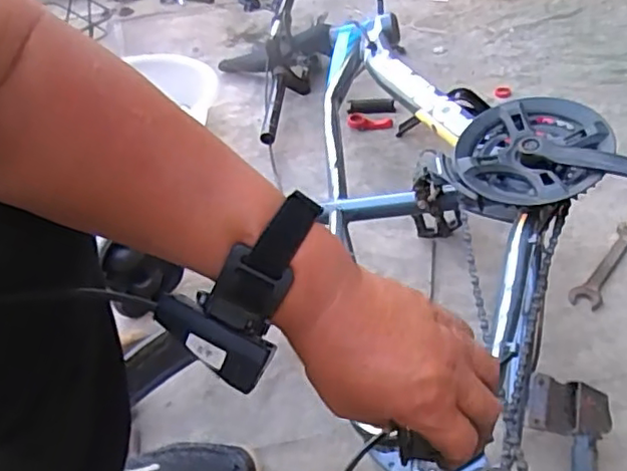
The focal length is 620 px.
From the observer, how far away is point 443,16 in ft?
5.030

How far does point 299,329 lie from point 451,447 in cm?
11.2

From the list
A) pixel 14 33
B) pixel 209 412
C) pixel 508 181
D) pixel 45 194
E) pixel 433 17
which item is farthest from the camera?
pixel 433 17

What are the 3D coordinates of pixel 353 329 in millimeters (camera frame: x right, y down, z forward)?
(23, 51, 346)

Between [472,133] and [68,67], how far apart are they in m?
0.553

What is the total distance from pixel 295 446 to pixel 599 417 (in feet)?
1.098

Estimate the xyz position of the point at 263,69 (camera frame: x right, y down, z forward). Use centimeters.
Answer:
(-11.2, -37.8, 138.4)

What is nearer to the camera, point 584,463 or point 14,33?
point 14,33

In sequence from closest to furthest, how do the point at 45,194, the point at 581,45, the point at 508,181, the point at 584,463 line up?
1. the point at 45,194
2. the point at 584,463
3. the point at 508,181
4. the point at 581,45

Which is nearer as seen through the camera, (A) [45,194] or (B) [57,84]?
(B) [57,84]

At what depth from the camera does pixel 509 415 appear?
1.882ft

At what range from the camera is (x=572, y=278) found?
33.80 inches

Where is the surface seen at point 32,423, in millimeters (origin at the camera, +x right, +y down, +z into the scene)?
(-196, 130, 462)

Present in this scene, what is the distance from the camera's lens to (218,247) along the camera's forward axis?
336 millimetres

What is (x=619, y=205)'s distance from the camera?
942mm

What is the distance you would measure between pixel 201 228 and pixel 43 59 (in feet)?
0.359

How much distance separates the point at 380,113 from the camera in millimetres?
1230

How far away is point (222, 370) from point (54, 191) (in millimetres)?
134

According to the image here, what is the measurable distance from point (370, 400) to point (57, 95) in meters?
0.225

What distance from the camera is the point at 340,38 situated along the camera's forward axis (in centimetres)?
109.7

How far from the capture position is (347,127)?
1233 millimetres

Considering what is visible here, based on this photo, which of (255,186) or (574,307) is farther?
(574,307)

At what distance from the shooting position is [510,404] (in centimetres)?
58.0
